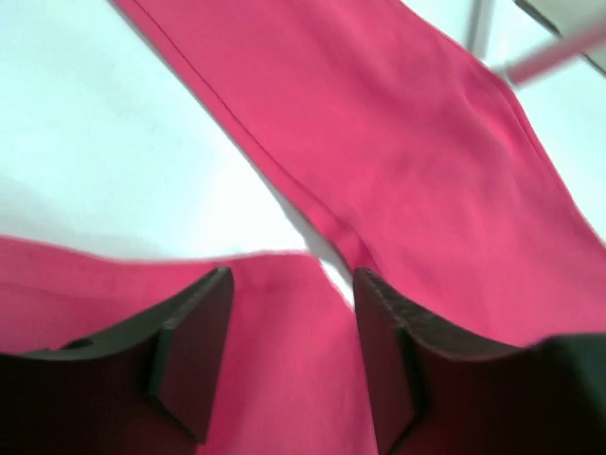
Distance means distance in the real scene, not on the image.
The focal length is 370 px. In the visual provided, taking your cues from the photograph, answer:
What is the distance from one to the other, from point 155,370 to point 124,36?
0.256m

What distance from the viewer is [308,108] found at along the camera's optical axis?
295 millimetres

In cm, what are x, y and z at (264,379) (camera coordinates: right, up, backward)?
(-2.4, -8.4, -21.3)

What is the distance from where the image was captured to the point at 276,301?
22.9cm

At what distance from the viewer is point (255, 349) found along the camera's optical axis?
0.217 meters

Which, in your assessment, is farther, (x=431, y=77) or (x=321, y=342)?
(x=431, y=77)

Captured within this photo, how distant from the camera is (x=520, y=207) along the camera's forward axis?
361 mm

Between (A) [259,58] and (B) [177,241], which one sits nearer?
(B) [177,241]

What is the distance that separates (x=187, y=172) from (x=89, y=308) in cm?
10.5

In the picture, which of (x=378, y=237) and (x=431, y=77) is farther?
(x=431, y=77)

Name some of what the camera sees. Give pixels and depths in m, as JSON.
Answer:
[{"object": "cloth", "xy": [284, 379], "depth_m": 0.216}]

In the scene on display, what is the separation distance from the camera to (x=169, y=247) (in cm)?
24.2

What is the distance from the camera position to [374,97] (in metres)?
0.319

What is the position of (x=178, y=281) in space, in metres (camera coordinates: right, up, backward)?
(-0.079, -0.030, -0.230)

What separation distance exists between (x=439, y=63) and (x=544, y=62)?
0.274 feet

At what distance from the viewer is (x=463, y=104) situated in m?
0.330

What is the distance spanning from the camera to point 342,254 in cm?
28.1

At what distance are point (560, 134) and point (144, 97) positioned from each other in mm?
443
